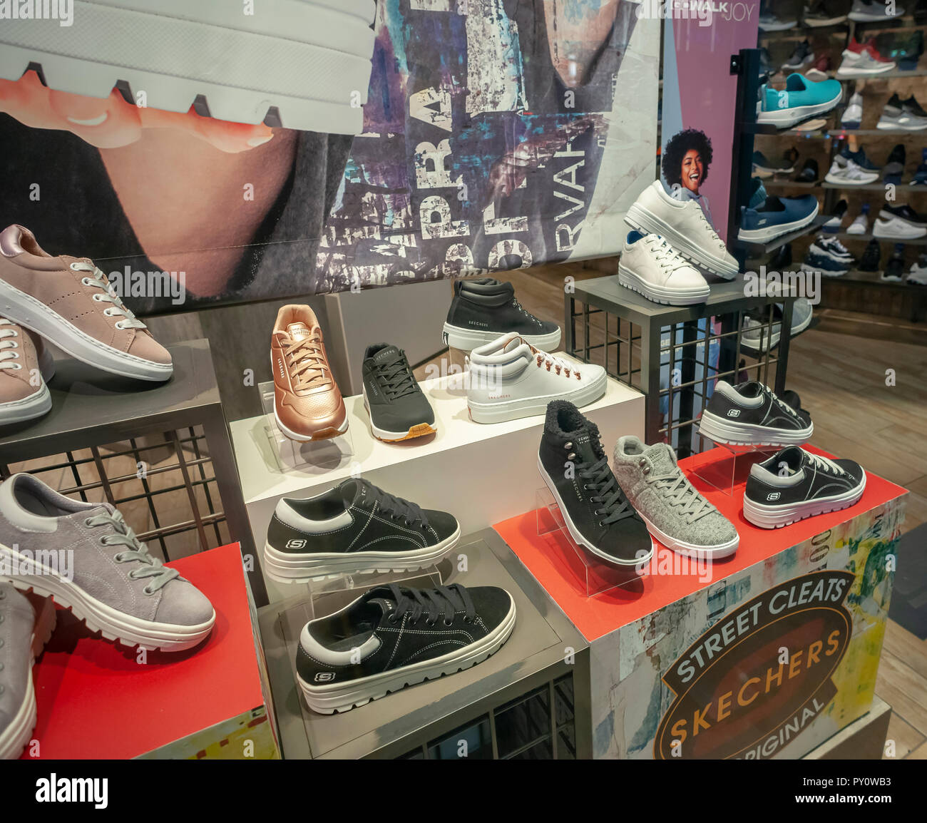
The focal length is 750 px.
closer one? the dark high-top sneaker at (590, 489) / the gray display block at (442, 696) the gray display block
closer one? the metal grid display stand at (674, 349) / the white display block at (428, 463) the white display block
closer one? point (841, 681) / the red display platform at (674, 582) the red display platform at (674, 582)
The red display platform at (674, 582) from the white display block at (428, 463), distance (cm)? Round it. 37 centimetres
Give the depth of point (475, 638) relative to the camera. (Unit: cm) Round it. 91 centimetres
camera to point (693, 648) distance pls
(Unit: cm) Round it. 101 centimetres
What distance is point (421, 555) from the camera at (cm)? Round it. 98 centimetres
